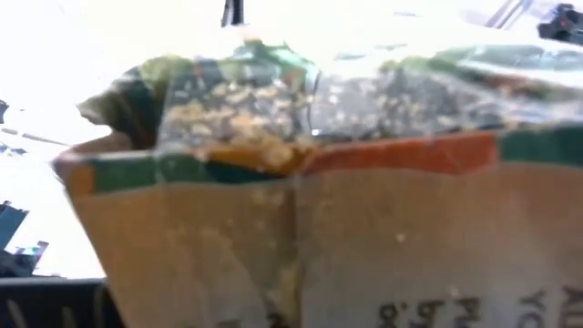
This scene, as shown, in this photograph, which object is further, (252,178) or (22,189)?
(22,189)

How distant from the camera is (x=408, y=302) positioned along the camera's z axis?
0.053m

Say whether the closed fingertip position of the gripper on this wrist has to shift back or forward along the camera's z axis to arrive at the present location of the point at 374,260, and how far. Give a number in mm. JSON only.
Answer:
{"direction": "back", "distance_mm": 58}

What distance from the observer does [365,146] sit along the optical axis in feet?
0.156

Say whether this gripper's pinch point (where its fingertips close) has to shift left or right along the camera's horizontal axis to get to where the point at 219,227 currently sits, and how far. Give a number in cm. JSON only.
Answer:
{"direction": "left", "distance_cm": 2.2}

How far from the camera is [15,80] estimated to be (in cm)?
160.6

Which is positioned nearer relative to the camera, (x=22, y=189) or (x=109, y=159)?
(x=109, y=159)

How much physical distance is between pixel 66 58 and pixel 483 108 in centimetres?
198.3

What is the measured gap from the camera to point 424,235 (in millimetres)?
50

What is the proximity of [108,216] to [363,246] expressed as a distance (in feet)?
0.144

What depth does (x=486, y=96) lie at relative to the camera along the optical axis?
53 mm

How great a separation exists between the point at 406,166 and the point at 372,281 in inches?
0.84

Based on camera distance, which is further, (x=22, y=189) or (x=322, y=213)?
(x=22, y=189)

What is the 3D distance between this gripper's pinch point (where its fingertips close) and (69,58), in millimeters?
1921

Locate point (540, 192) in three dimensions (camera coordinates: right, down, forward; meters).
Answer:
(0.040, 0.004, 0.046)

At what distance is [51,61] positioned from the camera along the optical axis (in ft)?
5.060

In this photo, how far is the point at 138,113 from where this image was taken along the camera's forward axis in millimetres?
57

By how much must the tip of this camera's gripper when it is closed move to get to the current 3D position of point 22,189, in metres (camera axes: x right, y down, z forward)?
(-1.816, 0.144, 1.874)

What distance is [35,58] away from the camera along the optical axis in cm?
153.7

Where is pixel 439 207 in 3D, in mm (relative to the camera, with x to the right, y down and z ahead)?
(25, 7, 48)

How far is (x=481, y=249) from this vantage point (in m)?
0.050

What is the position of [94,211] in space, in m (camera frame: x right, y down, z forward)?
(-0.033, 0.008, 0.050)
